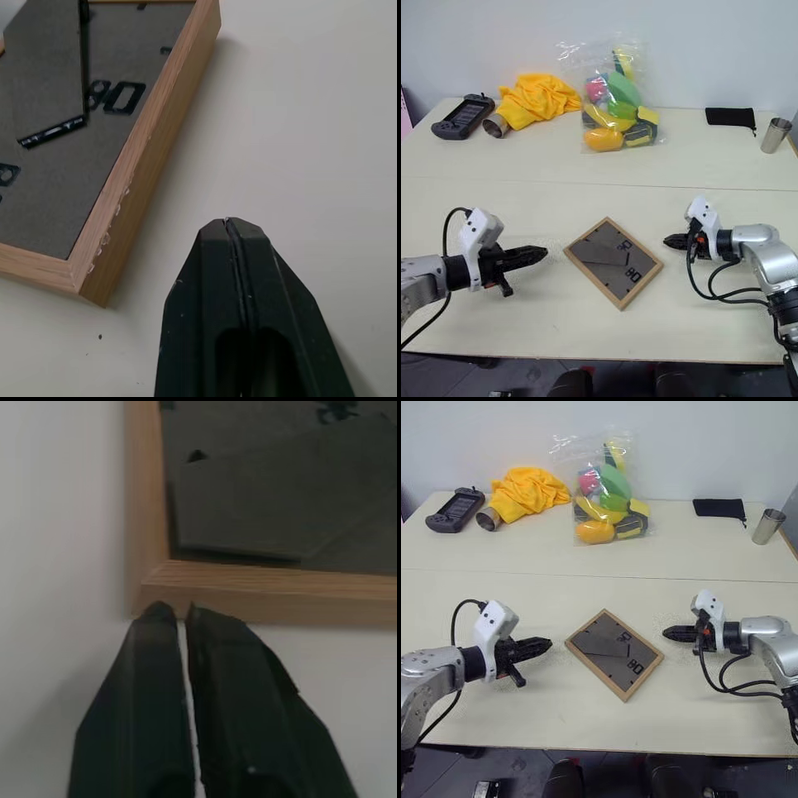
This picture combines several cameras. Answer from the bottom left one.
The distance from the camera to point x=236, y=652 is eight centimetres.
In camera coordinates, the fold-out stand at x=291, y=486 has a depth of sixteen centimetres.
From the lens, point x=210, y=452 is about sixteen centimetres away.
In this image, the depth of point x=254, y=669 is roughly seven centimetres.
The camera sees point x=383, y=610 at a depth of sixteen centimetres.
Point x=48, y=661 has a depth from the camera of fourteen centimetres.
